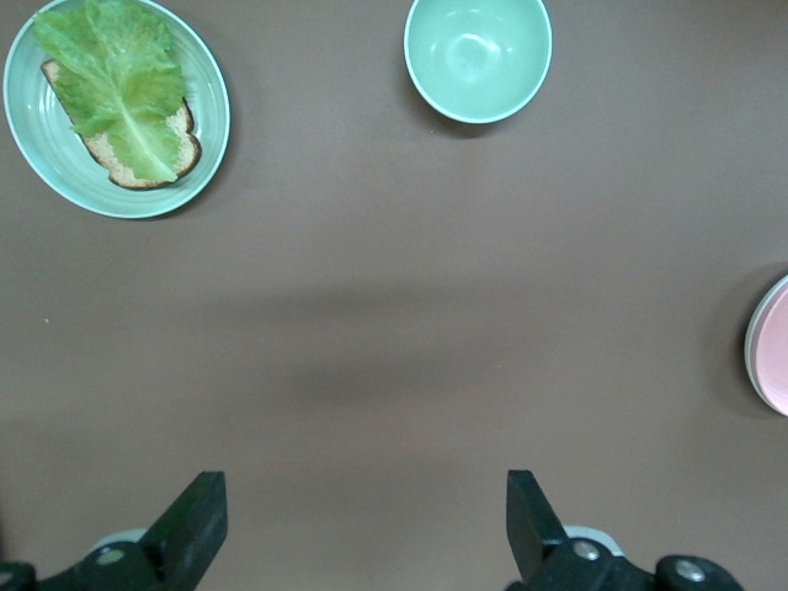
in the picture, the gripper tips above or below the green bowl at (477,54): below
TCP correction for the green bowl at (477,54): 3.4 inches to the right and 10.9 inches up
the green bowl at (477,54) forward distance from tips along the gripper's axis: 12.8 inches
